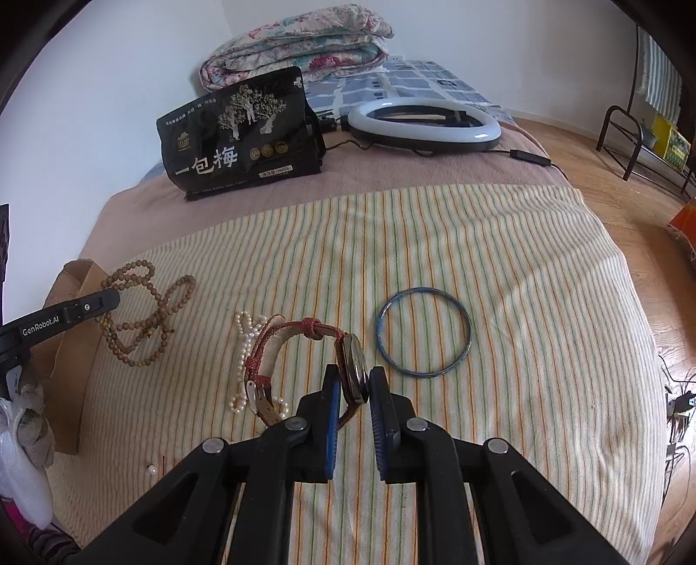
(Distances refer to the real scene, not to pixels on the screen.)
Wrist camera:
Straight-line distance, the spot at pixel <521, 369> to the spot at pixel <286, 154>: 33.7cm.
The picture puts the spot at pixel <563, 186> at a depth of 25.5cm.
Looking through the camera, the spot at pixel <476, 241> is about 21.8cm away.
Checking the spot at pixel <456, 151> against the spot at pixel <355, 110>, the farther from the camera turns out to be the spot at pixel <355, 110>.
